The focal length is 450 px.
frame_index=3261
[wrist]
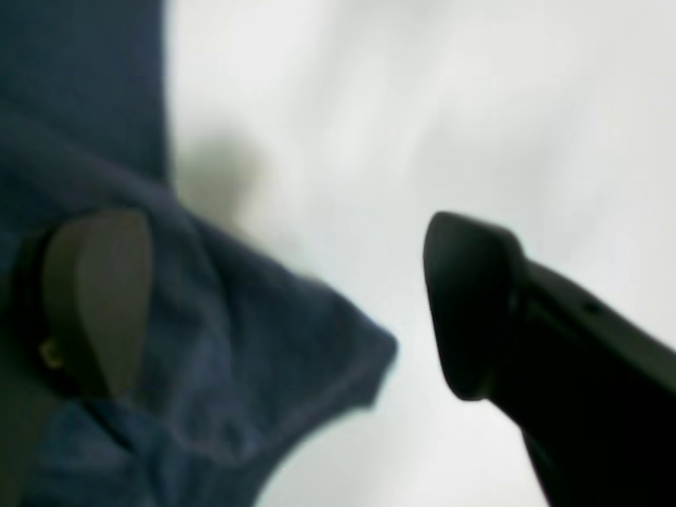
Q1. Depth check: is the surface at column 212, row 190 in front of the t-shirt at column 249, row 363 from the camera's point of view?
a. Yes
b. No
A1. b

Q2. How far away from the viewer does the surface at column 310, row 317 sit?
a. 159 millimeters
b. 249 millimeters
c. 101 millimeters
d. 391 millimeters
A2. a

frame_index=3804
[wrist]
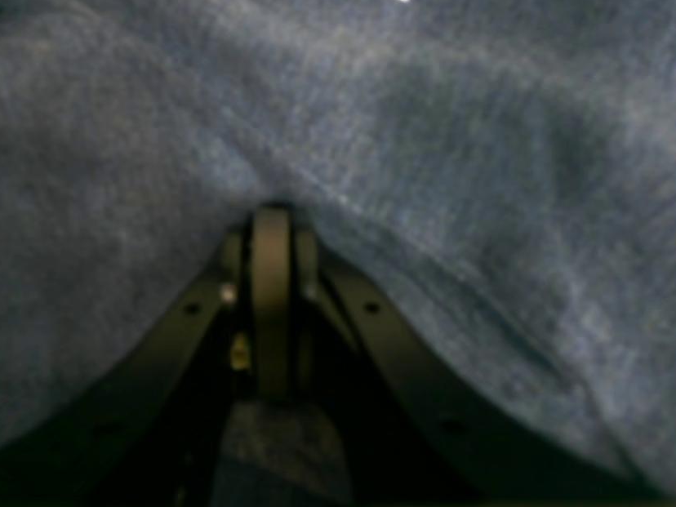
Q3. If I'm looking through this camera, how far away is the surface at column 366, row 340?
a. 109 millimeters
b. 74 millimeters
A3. b

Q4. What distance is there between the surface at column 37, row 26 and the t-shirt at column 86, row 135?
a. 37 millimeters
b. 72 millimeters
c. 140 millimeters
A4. a

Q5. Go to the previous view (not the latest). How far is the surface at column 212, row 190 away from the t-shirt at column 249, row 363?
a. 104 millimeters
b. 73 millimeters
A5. b

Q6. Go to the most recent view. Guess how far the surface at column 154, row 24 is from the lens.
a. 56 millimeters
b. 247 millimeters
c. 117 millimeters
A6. c

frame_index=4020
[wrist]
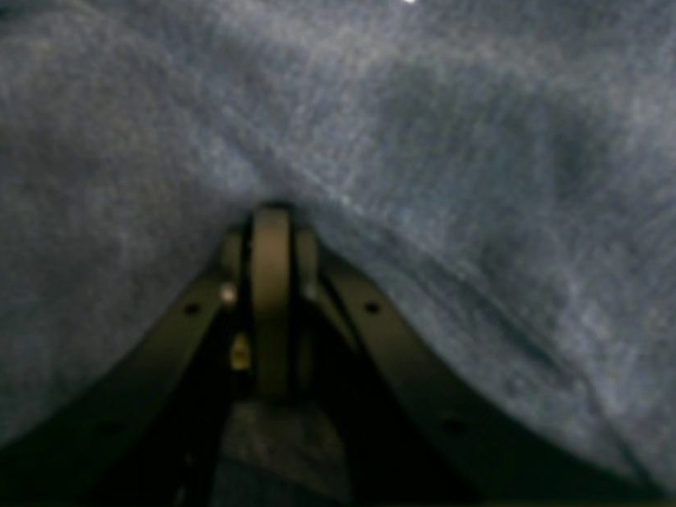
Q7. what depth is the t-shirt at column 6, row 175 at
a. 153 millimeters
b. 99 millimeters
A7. b

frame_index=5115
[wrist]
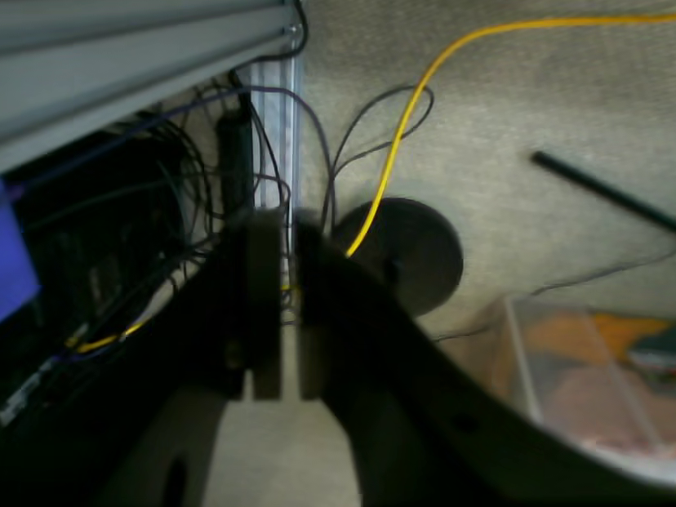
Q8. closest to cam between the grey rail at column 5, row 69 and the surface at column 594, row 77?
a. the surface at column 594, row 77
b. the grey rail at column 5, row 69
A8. b

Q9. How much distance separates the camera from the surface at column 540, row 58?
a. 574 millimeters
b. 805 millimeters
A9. a

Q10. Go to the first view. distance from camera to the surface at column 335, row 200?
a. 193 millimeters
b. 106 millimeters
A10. a

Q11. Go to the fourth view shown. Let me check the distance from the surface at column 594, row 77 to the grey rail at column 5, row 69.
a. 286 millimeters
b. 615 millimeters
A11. b

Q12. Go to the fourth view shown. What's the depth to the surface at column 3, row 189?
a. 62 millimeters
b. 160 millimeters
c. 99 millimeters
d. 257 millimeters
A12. b

